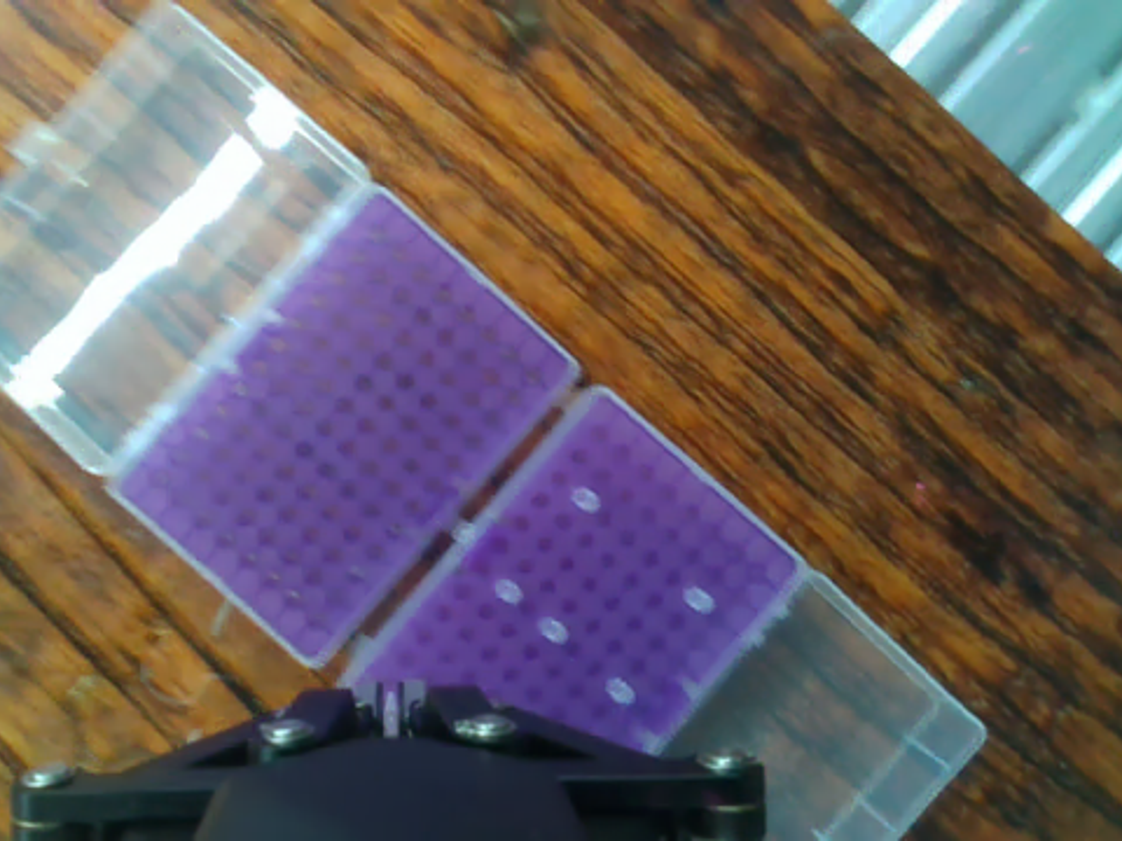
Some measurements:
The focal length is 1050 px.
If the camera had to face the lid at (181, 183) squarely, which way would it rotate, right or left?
left

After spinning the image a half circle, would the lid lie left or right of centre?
right

